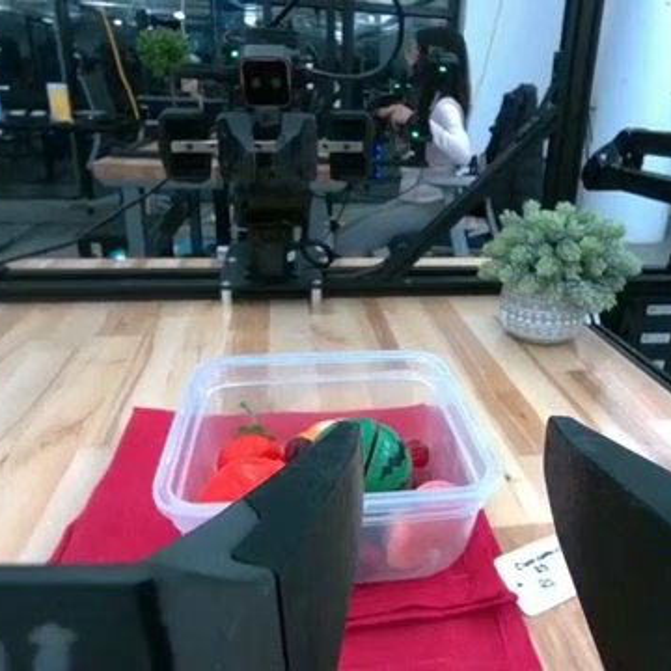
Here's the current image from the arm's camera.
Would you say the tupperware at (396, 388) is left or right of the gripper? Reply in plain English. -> Compared with the jaws, the tupperware at (396, 388) is off to the left.
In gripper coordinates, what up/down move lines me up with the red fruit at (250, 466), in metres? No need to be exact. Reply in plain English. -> The gripper's vertical error to the red fruit at (250, 466), expressed in its own frame, is 0.12 metres down.
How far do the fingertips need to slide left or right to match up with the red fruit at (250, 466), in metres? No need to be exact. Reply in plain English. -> The horizontal offset in the image from the tool tip to the red fruit at (250, 466) is 0.09 metres to the left.
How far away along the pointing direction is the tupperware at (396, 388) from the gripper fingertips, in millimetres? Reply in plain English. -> Ignoring sideways offset, the tupperware at (396, 388) is ahead of the fingertips along the gripper's pointing direction by 299 millimetres.
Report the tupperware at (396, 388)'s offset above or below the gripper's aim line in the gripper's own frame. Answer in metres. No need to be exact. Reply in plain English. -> The up/down offset of the tupperware at (396, 388) from the tool axis, in the gripper's frame, is 0.12 metres down.
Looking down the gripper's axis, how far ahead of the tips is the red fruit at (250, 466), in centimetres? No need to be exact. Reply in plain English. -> Projected onto the approach axis, the distance from the fingertips to the red fruit at (250, 466) comes to 18 centimetres.
